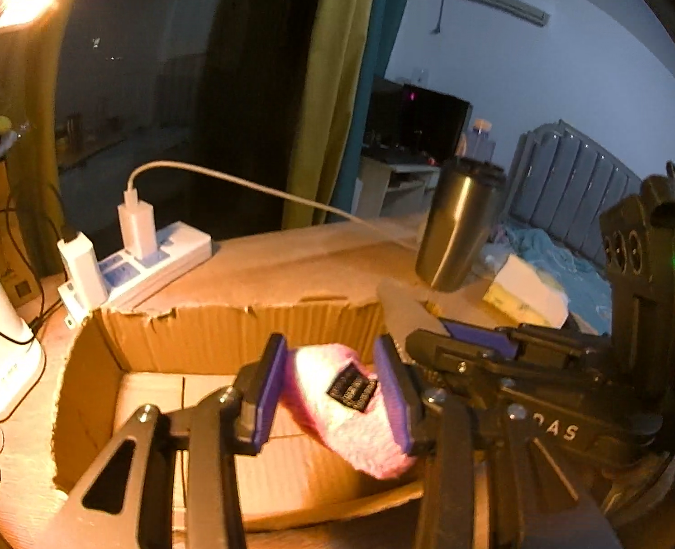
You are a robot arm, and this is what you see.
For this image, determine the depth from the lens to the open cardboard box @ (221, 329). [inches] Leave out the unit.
6.6

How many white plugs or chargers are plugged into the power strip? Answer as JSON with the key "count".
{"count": 2}

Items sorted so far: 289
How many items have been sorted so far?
289 items

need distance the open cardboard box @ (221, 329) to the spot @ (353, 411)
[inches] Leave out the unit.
4.3

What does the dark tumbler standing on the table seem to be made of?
It seems to be made of shiny metal.

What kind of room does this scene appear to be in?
It appears to be a bedroom, with a bed in the background.

